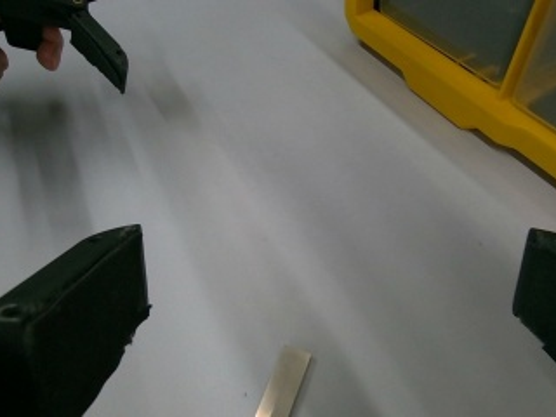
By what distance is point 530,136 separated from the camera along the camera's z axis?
18.3cm

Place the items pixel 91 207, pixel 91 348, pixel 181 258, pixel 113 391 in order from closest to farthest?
pixel 91 348
pixel 113 391
pixel 181 258
pixel 91 207

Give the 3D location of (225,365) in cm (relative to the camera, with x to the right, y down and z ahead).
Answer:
(-2.2, 6.7, 16.1)

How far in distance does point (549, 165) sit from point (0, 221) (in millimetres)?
306

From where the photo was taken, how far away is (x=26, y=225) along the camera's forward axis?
0.744ft

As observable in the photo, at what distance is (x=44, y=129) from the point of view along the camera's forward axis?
0.919 ft

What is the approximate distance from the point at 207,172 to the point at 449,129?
14.8cm

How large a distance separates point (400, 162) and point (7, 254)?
0.745 ft

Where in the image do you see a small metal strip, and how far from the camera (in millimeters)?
[284, 384], 151 millimeters

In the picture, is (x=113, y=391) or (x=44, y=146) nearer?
(x=113, y=391)

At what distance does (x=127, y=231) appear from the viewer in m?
0.080

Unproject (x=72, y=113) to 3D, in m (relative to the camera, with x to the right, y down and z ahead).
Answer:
(-0.154, -0.071, 0.286)

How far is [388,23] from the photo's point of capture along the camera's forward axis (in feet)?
0.830

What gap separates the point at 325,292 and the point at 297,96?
0.481 feet

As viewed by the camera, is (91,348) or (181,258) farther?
(181,258)

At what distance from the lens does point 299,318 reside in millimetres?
168

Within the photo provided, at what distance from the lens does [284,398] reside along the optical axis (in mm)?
149

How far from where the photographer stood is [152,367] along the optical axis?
16.5 cm
